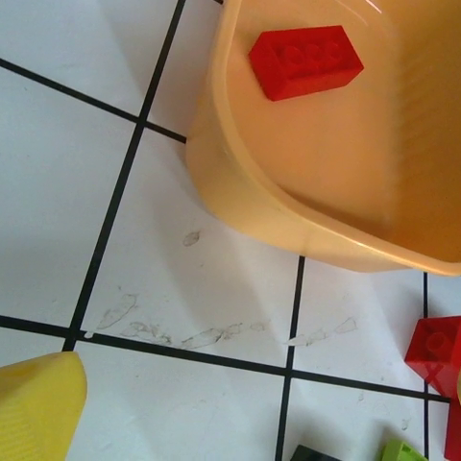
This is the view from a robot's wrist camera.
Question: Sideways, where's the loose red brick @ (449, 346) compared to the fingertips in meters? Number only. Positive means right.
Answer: 0.100

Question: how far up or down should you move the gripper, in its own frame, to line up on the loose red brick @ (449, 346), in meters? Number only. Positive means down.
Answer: 0.077

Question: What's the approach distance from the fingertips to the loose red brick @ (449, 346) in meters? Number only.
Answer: 0.091

